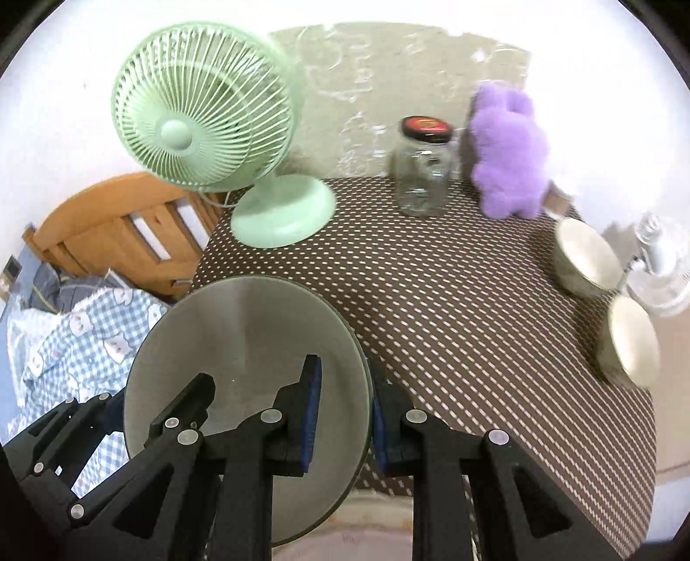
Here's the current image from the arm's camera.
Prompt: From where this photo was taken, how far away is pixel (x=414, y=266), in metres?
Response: Somewhere near 0.340 m.

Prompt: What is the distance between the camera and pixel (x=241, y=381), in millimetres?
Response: Roughly 140 mm from the viewpoint.

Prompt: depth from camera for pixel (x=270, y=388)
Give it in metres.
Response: Close to 0.139 m.

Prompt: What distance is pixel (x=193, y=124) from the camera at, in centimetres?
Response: Approximately 18.3 cm.

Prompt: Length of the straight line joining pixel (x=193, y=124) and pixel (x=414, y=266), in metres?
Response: About 0.298 m.

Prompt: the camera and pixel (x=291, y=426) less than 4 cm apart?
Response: no

